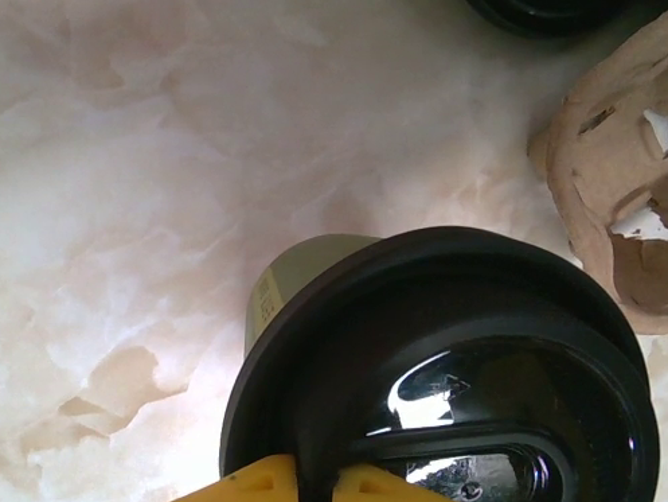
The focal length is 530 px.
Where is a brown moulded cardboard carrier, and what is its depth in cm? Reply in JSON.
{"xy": [641, 156], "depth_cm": 21.3}
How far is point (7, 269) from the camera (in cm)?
18.0
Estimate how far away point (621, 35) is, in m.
0.204
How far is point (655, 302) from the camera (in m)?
0.194
